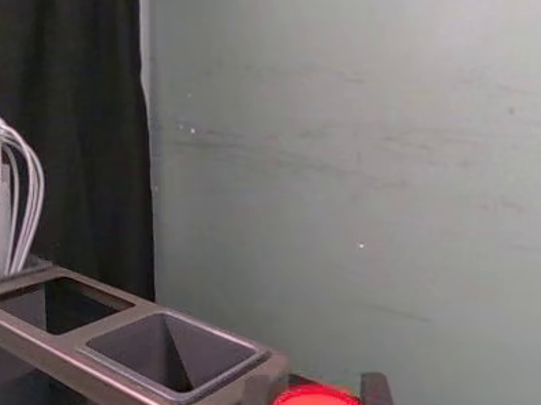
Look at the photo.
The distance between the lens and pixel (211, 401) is 0.188 m.
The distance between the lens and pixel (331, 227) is 0.784 m.
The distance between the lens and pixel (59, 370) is 0.216 m.
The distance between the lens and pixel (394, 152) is 0.713 m.
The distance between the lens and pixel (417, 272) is 0.724 m.
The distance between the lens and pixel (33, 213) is 0.289 m.
